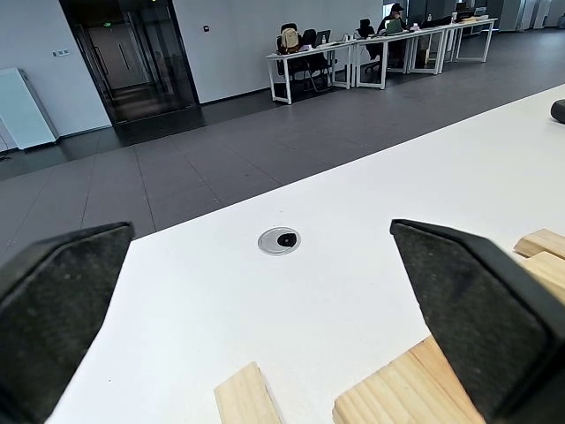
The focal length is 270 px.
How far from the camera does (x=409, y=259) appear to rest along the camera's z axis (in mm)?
84

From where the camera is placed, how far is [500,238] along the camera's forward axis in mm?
319

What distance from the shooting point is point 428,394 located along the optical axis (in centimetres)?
17.4

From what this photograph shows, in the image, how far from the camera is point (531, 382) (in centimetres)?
4.5

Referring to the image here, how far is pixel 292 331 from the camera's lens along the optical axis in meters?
0.253

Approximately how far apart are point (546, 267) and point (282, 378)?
269mm

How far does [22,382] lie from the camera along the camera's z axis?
4.9 centimetres

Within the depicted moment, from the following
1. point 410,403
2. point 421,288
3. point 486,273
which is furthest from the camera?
point 410,403

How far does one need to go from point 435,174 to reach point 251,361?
0.435m

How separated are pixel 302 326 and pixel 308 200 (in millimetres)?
237

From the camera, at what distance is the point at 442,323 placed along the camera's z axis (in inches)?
2.74

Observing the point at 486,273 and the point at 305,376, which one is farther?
the point at 305,376

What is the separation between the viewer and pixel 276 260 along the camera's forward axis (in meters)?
0.339

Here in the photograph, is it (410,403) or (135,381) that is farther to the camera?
(135,381)

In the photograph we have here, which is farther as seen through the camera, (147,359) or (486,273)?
(147,359)

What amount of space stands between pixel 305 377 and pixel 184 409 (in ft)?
0.323

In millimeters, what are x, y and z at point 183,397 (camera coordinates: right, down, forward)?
(-77, 143, 217)

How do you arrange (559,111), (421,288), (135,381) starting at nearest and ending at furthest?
(421,288), (135,381), (559,111)

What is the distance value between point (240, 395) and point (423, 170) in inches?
18.30

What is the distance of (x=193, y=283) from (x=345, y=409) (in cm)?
21.1

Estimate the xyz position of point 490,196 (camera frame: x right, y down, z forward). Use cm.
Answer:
(31.2, -3.5, 39.3)

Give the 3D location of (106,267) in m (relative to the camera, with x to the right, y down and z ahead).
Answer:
(-0.051, 0.014, 0.080)

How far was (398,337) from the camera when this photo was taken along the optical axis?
0.773 ft
